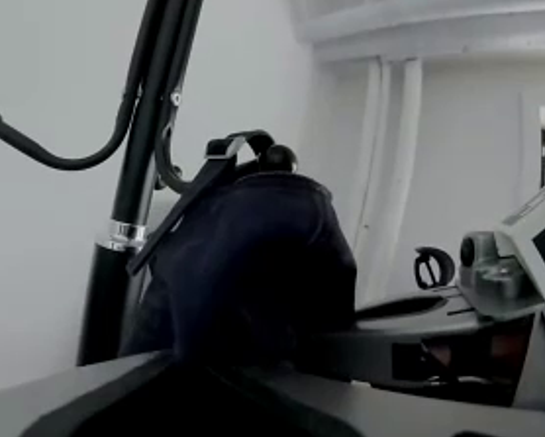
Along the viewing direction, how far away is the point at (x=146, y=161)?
roughly 8.7 inches
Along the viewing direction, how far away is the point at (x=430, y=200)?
roughly 57.1 inches
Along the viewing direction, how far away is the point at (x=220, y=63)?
roughly 42.0 inches
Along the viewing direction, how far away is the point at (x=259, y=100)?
roughly 50.8 inches
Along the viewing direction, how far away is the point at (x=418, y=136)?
roughly 58.8 inches
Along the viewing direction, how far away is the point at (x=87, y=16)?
roughly 24.8 inches
